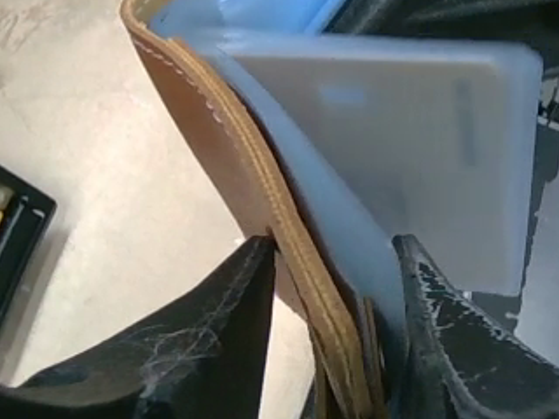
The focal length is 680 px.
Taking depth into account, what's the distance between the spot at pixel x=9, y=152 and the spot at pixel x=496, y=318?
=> 435 millimetres
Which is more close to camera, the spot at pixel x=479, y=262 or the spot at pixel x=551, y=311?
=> The spot at pixel x=479, y=262
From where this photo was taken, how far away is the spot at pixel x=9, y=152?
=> 602 millimetres
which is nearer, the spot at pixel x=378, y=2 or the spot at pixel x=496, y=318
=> The spot at pixel x=378, y=2
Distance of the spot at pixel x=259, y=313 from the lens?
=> 117 millimetres
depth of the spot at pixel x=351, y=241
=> 123 millimetres
